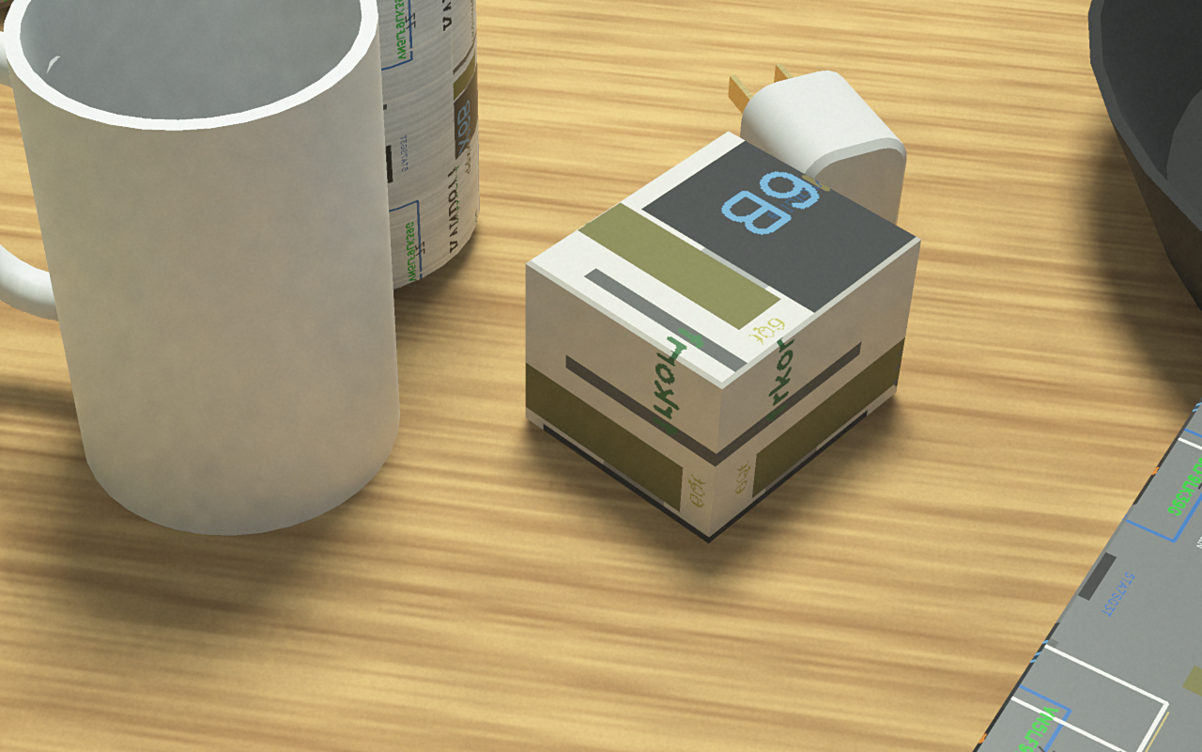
How far into the scene is the box @ (716,331), counting from the camera?
Answer: roughly 427 millimetres
From this photo, how wide is the box @ (716,331)?
Answer: roughly 81 millimetres
